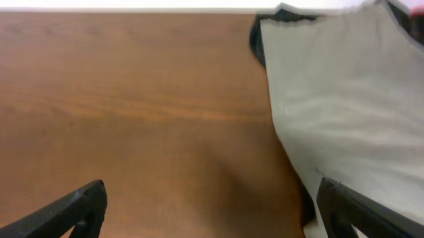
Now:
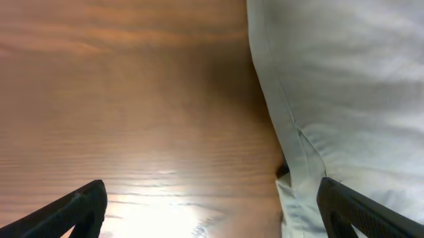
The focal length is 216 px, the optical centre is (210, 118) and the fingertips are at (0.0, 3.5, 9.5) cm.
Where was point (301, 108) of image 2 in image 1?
[313, 157]
